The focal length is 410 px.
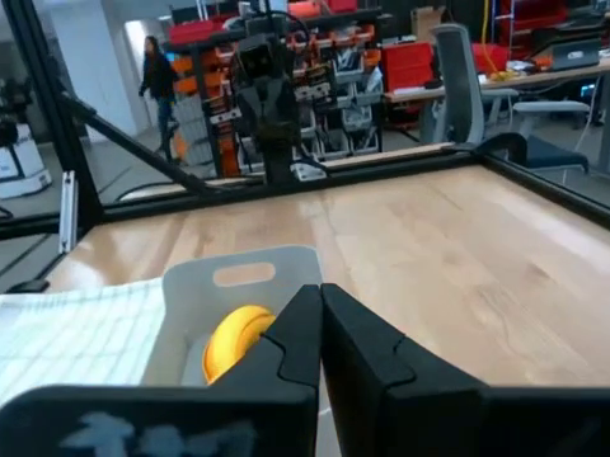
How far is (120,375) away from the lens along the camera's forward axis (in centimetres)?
33.0

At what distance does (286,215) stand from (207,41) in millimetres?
1980

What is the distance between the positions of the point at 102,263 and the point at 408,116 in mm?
3630

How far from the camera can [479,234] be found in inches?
20.22

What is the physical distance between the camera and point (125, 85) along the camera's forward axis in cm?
466.1

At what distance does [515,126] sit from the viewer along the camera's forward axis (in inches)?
75.12

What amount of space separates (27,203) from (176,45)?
6.753 ft

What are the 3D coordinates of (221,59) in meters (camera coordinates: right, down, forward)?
(-0.472, -0.956, 2.311)

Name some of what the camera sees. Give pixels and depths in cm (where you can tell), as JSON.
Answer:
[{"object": "lemon", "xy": [235, 339], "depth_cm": 33.5}, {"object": "tub", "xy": [237, 286]}]

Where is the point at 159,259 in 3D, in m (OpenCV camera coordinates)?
(-0.203, 0.043, 0.562)

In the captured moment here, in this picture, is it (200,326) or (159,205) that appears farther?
(159,205)

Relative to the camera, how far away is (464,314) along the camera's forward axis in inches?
14.85

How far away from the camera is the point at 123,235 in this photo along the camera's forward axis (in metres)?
0.66

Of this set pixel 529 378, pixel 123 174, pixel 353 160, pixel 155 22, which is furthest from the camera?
pixel 155 22

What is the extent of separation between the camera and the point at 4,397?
31.0cm

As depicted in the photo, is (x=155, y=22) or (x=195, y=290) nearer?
(x=195, y=290)

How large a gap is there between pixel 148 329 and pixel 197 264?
0.09 meters

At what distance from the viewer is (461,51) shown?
1.72 m
